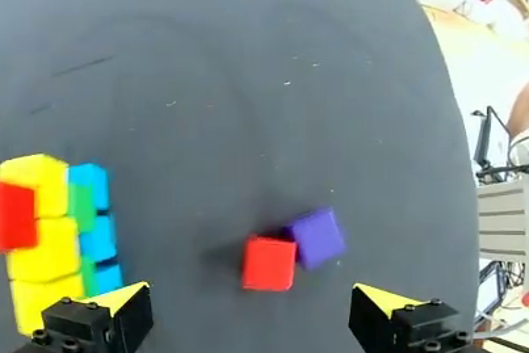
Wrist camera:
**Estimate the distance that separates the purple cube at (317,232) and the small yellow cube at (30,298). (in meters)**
Somewhere around 0.172 meters.

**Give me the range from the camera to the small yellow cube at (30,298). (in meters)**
Estimated at 0.098 meters.

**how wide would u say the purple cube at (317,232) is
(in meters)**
That'd be about 0.030 meters.

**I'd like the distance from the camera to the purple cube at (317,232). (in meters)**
Close to 0.172 meters.

